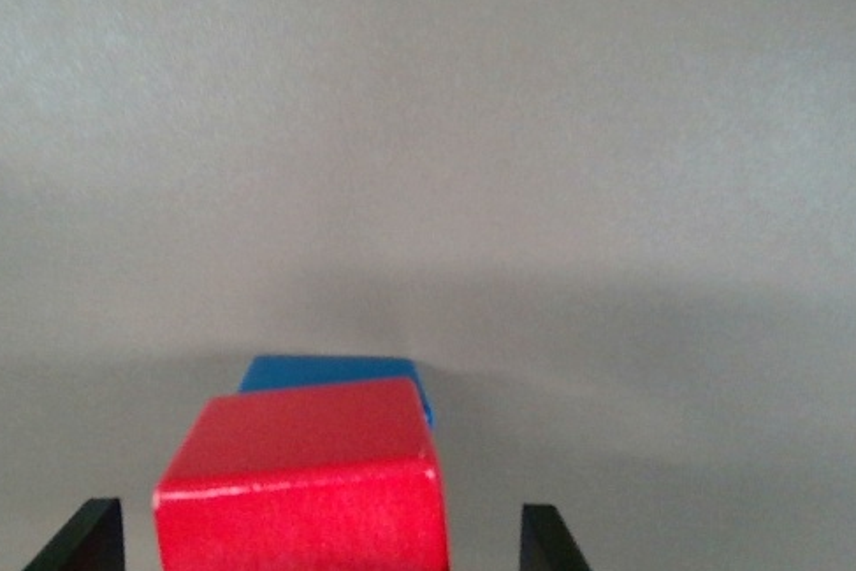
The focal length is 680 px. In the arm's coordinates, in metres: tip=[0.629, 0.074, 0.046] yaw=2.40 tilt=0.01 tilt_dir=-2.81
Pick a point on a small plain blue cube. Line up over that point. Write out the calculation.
Small plain blue cube: at (273, 371)
Going straight down, the gripper lands at: (328, 520)
Gap right in the image ≈ -0.017 m
Gap up in the image ≈ 0.029 m
Image right, in the arm's axes = (cos(yaw), sin(yaw)) = (cos(2.40), sin(2.40)) = (-0.737, 0.675)
Image up, in the arm's axes = (-sin(yaw), cos(yaw)) = (-0.675, -0.737)
Move = gap right × image right + gap up × image up = -0.017 × (-0.737, 0.675) + 0.029 × (-0.675, -0.737) = (-0.007, -0.033) m
New position = tip + move = (0.629, 0.074) + (-0.007, -0.033) = (0.622, 0.041) m
Length of the move = √((-0.007)² + (-0.033)²) = 0.034 m
Already lined up (within 0.02 m)? 0.034 ≥ 0.02, so no
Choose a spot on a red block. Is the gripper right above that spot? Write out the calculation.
Red block: at (301, 520)
Going straight down, the gripper lands at: (328, 520)
Gap right in the image ≈ -0.003 m
Gap up in the image ≈ 0.018 m
Image right, in the arm's axes = (cos(yaw), sin(yaw)) = (cos(2.40), sin(2.40)) = (-0.737, 0.675)
Image up, in the arm's axes = (-sin(yaw), cos(yaw)) = (-0.675, -0.737)
Move = gap right × image right + gap up × image up = -0.003 × (-0.737, 0.675) + 0.018 × (-0.675, -0.737) = (-0.010, -0.015) m
New position = tip + move = (0.629, 0.074) + (-0.010, -0.015) = (0.619, 0.059) m
Length of the move = √((-0.010)² + (-0.015)²) = 0.018 m
Lined up (within 0.02 m)? 0.018 < 0.02, so yes
